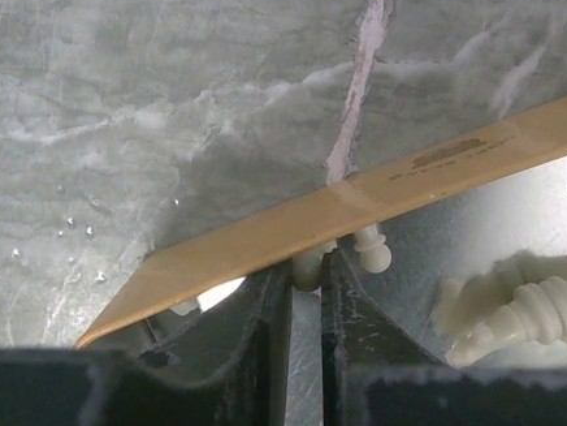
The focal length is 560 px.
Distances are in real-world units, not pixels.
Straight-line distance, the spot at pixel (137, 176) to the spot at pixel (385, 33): 3 in.
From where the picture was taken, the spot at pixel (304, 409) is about 7 in away.
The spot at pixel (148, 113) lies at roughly 6 in from the camera.
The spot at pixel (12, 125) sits 6 in from the camera.
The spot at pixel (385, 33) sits 6 in from the camera.
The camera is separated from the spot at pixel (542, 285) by 6 in.
